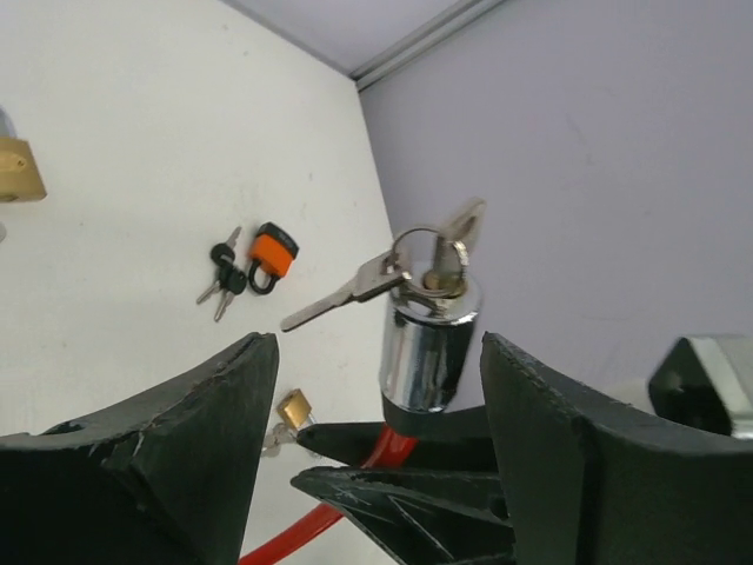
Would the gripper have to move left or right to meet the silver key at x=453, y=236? right
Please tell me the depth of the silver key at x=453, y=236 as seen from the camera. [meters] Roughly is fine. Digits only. 0.11
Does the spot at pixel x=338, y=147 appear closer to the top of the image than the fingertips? yes
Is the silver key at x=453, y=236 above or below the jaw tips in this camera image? above
